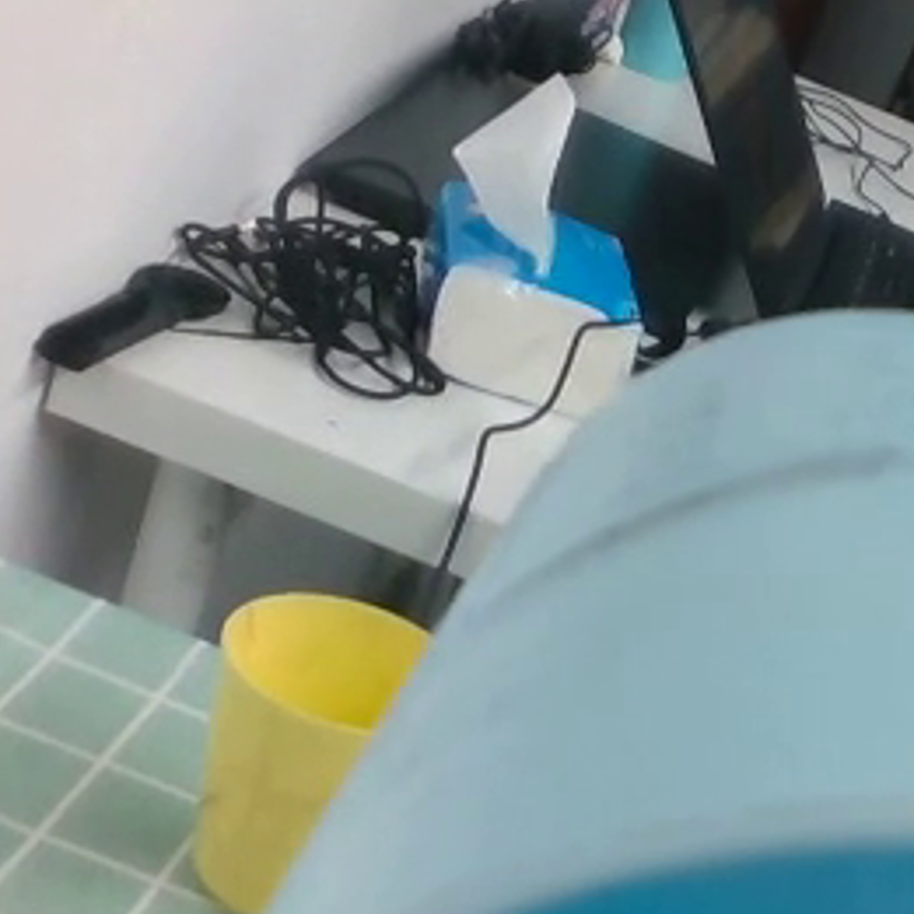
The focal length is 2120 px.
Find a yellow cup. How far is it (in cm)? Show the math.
Location: (302, 733)
Opposite edges: (193, 852), (346, 601)
Size in the image = √((346 − 193)² + (852 − 601)²) = 294 px
True size ≈ 9.1 cm
Depth = focal length × true size / size in the image = 2120 × 9.1 / 294 = 65.6 cm
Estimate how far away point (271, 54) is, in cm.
112.0
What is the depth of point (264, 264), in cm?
113.8
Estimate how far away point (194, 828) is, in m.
0.688
